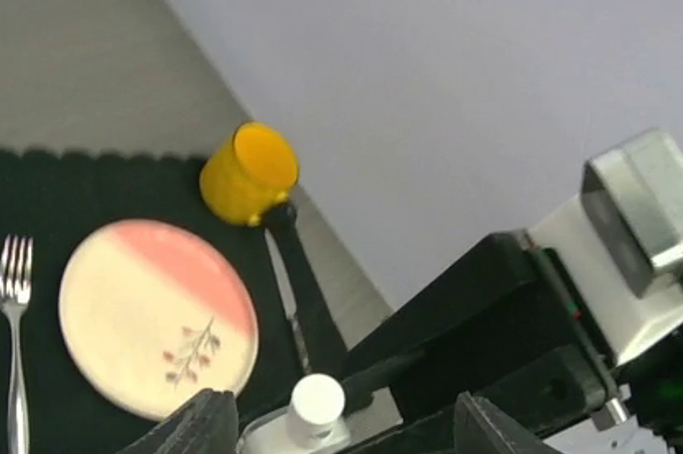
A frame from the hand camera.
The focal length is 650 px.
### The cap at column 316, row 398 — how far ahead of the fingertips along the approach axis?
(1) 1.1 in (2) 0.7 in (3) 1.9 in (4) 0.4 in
(1)

